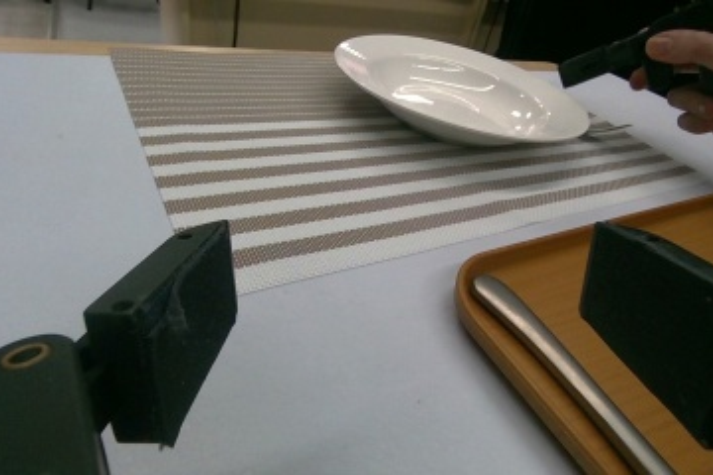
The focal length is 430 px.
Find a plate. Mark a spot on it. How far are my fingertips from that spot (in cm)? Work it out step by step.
Where the fingertips would meet: at (403, 261), depth ≈ 11.2 cm
Plate: at (468, 97), depth ≈ 40.5 cm
Ahead = object depth - fingertip depth = 40.5 - 11.2 = 29.3 cm
Right of the fingertips ≈ 9.0 cm
Down from the fingertips ≈ -13.8 cm
Total distance = √(ahead² + right² + down²) = √(29.3² + 9.0² + (-13.8)²) = 33.6 cm
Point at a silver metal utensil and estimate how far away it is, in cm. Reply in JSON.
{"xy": [502, 301], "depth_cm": 18.9}
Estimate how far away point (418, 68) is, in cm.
40.9
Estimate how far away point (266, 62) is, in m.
0.401
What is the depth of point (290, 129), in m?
0.300
